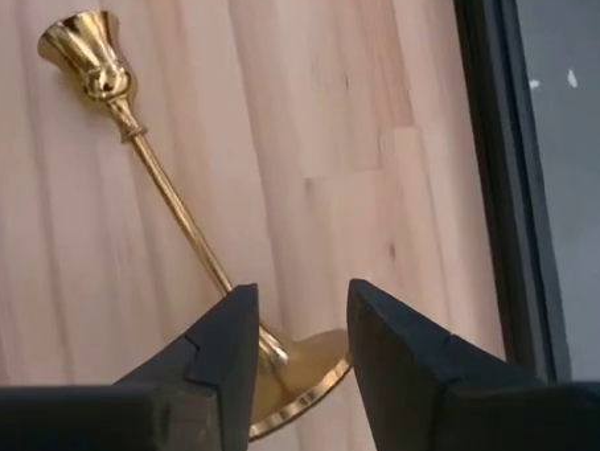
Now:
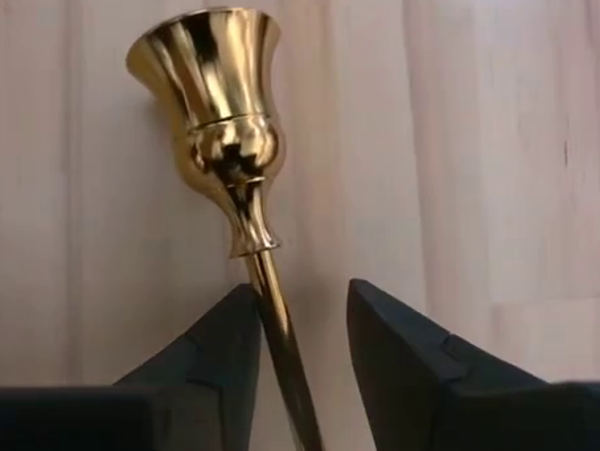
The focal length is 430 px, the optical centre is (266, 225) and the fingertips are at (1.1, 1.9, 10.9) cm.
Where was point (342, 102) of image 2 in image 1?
[194, 65]
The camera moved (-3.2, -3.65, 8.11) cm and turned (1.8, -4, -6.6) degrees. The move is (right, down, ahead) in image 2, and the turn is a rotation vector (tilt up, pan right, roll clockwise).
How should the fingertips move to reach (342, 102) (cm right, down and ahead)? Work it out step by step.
Match in image 1: (194, 65)
Lens distortion: small
Without the rotation = (194, 65) rotated by (-1.8, 4, 6.6) degrees = (243, 76)
Parallax in x = 243 − 342 = -99 px
Pixels from centre = 243 − 266 = -23 px
Depth = (focal length × move right − pixels from centre × move ahead) ÷ parallax = (430 × (-3.2) − (-23) × 8.11) ÷ (-99) = (-1376 − (-186.53)) ÷ (-99) = -1189.47 ÷ (-99) = 12.0 cm
Right of the camera = (x − centre x) × depth ÷ focal length = (342 − 266) × 12.0 ÷ 430 = 2.1 cm
Down from the camera = (y − centre y) × depth ÷ focal length = (102 − 225) × 12.0 ÷ 430 = -3.4 cm
Offset = (right, down, depth) − fingertips = (2.1, -3.4, 12.0) − (1.1, 1.9, 10.9) = (1.0, -5.3, 1.1) cm
Between the fingers? no
